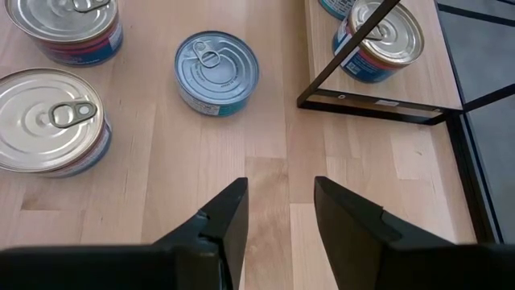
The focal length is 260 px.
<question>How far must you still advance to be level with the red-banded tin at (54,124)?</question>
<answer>10 cm</answer>
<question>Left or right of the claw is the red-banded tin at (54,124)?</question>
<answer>Left</answer>
